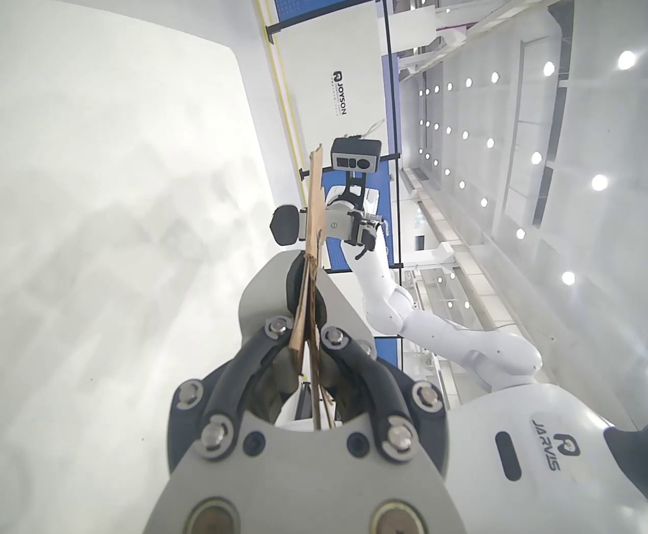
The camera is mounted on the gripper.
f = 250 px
Operator: Distance of the surface at x=573, y=331 from camera < 8.7ft?
Robot: no
Operator: need distance the surface at x=286, y=72 to the surface at x=457, y=219
Robot: 17.6ft
Operator: Is the surface at x=217, y=219 further away from the camera than the surface at x=517, y=76?
Robot: no
